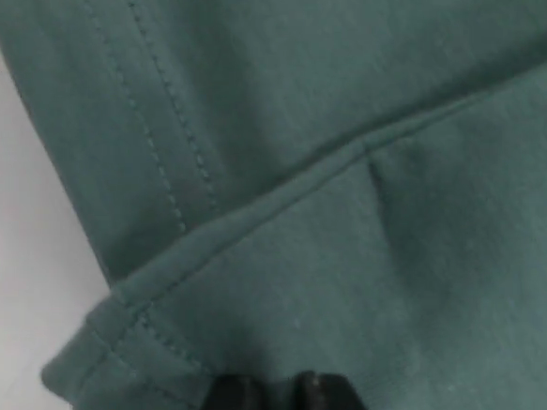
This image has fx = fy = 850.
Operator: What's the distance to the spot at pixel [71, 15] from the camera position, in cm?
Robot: 13.4
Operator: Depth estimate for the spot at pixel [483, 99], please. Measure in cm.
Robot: 13.4
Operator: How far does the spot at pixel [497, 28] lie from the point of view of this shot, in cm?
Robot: 13.5
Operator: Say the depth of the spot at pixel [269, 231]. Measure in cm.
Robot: 12.8
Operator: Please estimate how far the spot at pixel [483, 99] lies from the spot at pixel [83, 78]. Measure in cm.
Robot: 6.3
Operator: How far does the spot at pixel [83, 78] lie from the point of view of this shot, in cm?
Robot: 13.5
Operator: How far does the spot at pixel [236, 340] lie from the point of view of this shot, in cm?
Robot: 12.3
